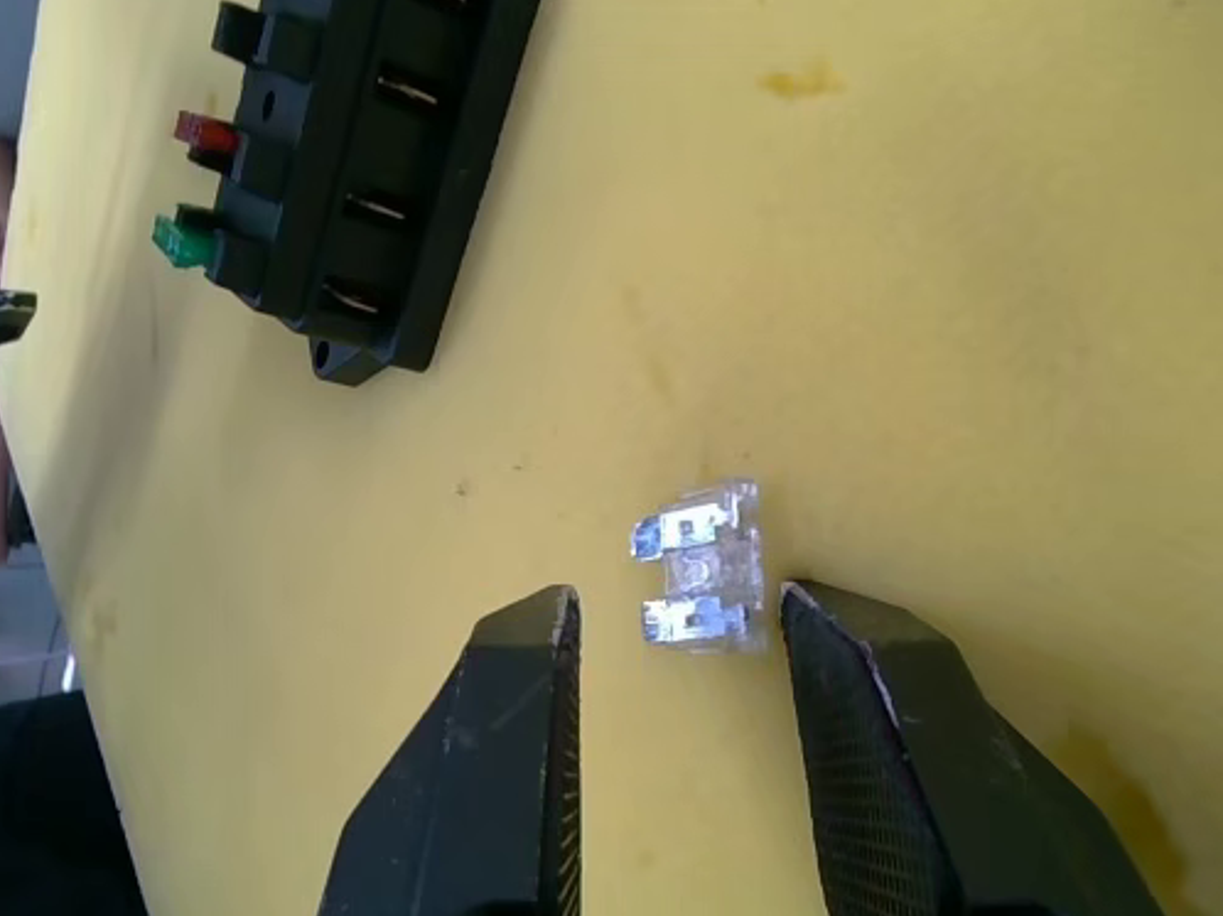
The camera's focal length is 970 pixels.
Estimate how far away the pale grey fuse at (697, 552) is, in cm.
10.8
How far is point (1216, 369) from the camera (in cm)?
7.1
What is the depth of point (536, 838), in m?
0.062
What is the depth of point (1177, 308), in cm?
7.3
